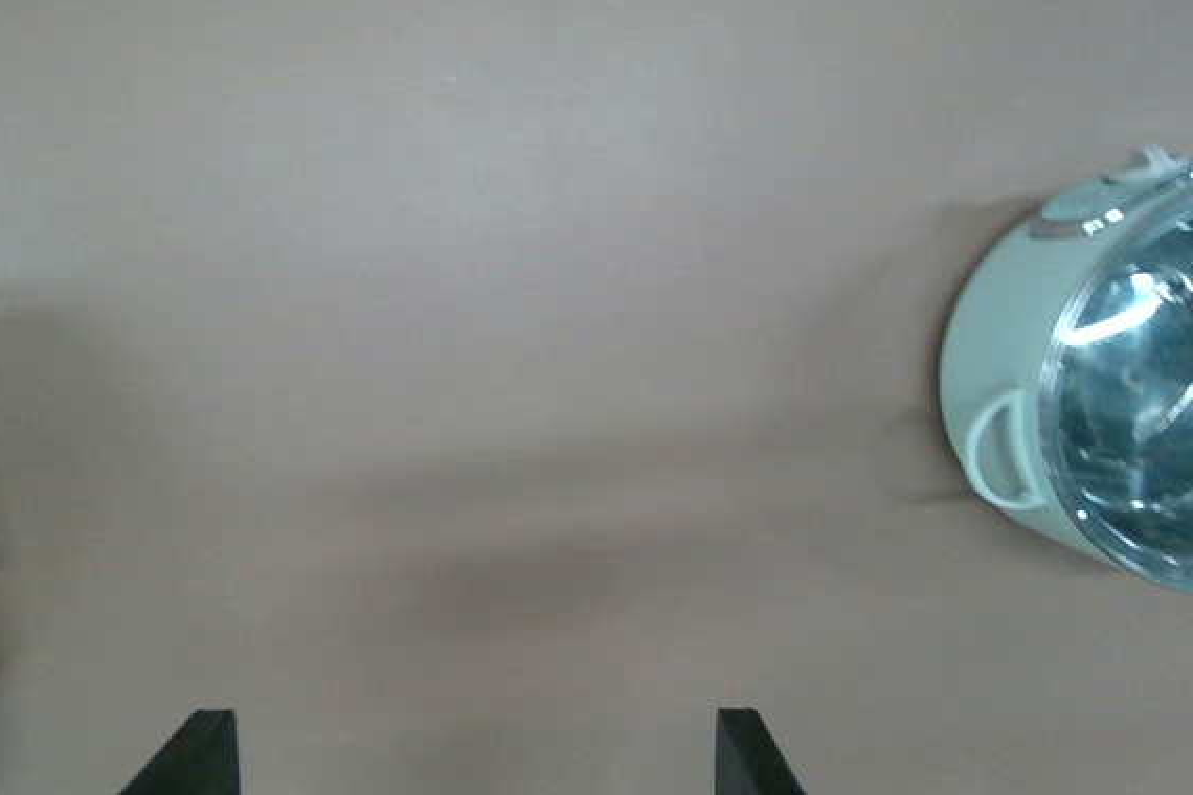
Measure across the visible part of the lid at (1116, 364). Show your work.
Physical span ≈ 18.0 cm
Endpoints: (1116, 243), (1116, 559)
Span in the image = 559 − 243 = 316 px
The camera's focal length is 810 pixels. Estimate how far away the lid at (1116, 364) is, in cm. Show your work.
Distance = focal length × physical span ÷ span in the image = 810 × 18.0 ÷ 316 = 46.1 cm
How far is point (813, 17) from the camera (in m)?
0.534
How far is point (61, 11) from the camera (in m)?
0.537
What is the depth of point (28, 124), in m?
0.550
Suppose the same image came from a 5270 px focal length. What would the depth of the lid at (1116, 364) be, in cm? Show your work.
Distance = focal length × physical span ÷ span in the image = 5270 × 18.0 ÷ 316 = 300.2 cm
